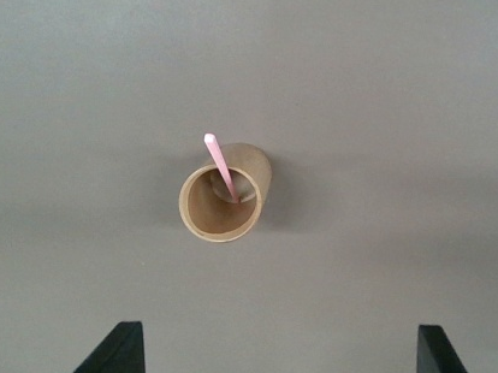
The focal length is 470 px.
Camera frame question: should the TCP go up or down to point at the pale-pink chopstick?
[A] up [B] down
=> A
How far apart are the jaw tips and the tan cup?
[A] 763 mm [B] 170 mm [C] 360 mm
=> C
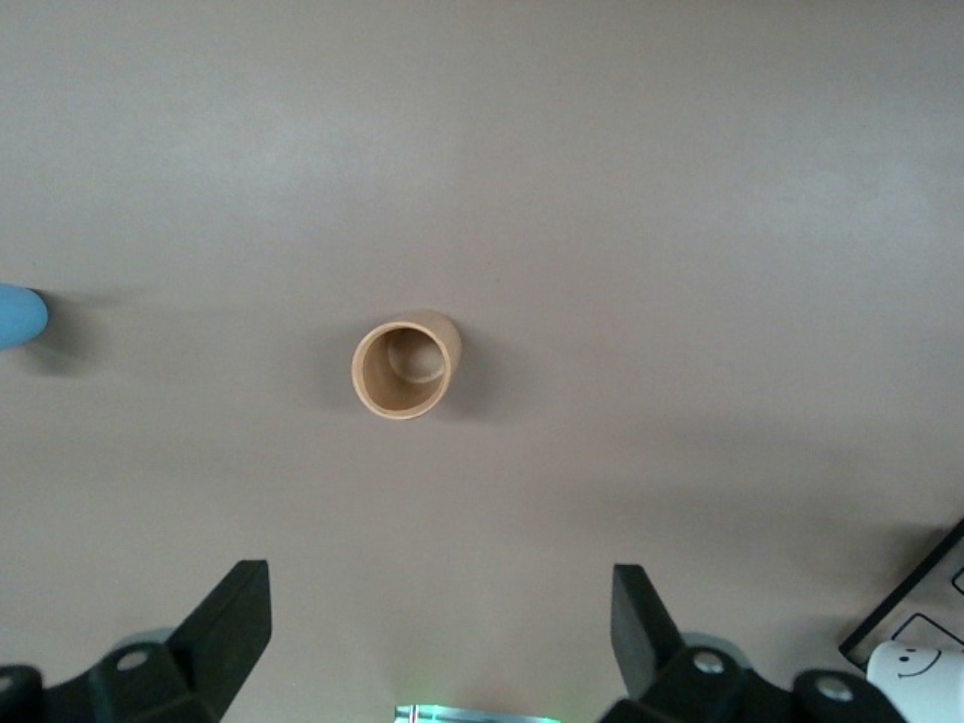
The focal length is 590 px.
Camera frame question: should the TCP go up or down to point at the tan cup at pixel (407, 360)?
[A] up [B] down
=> A
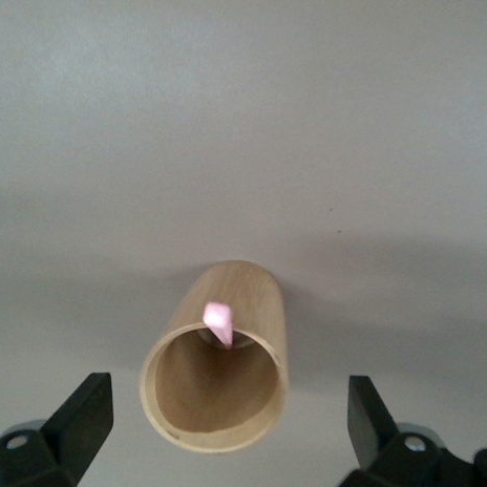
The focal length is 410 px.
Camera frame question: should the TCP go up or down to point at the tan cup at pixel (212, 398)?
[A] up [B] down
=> B
